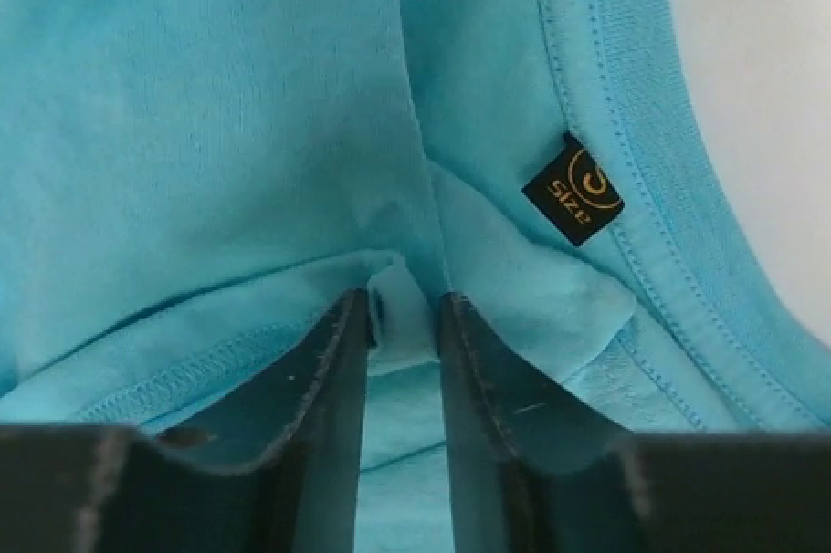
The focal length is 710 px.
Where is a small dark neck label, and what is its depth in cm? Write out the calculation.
Position in the image: (572, 192)
Edges: (548, 164), (606, 225)
Apparent span = sqrt((606 - 548)^2 + (225 - 164)^2) = 84 px
Actual span: about 1.7 cm
Depth = focal length * actual span / apparent span = 710 * 1.7 / 84 = 14.4 cm
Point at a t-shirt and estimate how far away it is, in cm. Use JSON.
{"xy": [187, 61], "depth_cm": 14.0}
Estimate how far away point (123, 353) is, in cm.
15.9
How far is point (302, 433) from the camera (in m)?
0.074
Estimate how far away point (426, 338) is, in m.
0.151
